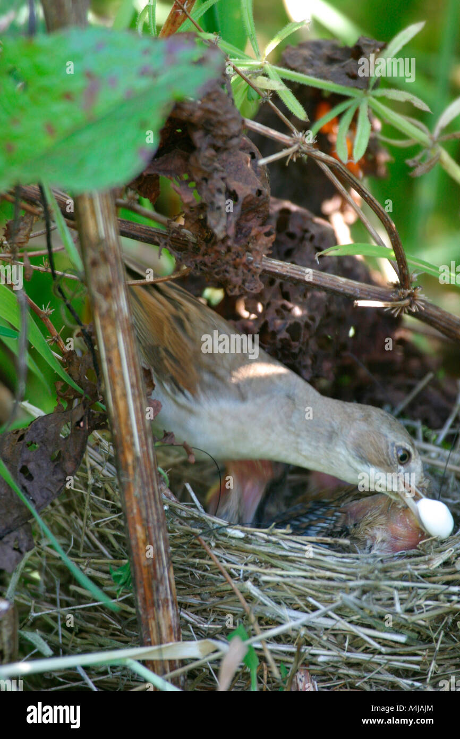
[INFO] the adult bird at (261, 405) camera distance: 248 millimetres
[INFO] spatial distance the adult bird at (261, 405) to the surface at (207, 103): 92 millimetres
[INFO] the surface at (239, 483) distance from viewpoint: 262 millimetres
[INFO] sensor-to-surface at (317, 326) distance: 257 millimetres
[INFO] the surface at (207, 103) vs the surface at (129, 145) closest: the surface at (129, 145)
